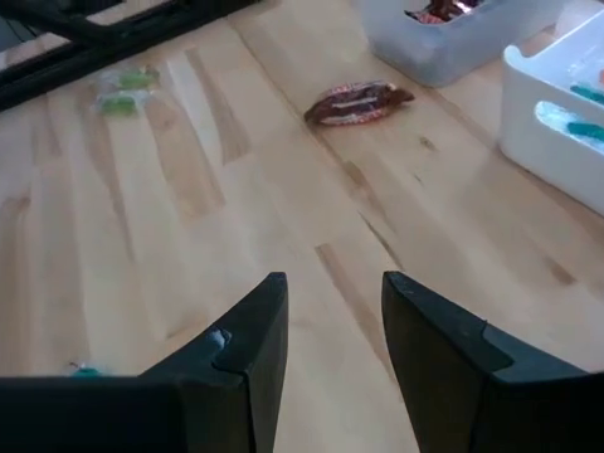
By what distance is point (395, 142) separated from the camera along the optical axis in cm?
35.1

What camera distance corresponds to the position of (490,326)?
0.07 meters

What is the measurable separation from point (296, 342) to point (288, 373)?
2.0 cm

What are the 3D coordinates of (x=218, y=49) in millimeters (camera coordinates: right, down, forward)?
(-105, -222, 512)

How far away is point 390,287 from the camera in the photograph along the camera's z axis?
97 mm

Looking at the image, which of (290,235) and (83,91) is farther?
(83,91)

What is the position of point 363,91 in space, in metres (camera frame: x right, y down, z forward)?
(0.054, -0.120, 0.363)

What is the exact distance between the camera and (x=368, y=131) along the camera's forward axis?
1.205ft

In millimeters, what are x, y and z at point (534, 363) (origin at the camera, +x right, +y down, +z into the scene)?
(35, 21, 62)

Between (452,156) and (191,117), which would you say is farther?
(191,117)

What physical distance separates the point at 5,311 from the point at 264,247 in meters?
0.22

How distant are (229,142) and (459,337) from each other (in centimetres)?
35.7

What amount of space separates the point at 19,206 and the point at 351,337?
0.36m

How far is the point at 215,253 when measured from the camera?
32.1 centimetres

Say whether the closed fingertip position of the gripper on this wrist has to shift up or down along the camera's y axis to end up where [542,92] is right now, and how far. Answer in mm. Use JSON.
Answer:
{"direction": "up", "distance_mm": 101}

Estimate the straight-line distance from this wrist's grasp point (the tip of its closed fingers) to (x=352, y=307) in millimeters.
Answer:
167

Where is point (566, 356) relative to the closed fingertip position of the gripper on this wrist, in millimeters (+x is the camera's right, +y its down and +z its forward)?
(137, 55, 117)

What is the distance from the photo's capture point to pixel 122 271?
0.33 meters

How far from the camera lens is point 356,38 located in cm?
46.1

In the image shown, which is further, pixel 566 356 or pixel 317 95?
pixel 317 95

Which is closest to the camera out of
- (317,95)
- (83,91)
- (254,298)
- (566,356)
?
(254,298)

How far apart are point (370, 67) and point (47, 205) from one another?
0.35m

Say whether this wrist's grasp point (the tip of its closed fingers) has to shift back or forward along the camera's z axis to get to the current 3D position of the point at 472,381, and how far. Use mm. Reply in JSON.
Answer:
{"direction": "back", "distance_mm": 47}

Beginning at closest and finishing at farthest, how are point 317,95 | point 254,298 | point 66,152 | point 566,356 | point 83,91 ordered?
point 254,298 < point 566,356 < point 317,95 < point 66,152 < point 83,91

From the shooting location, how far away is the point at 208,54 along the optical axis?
1.668 ft

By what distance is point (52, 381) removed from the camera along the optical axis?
0.115 ft

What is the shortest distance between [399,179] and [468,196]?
54 mm
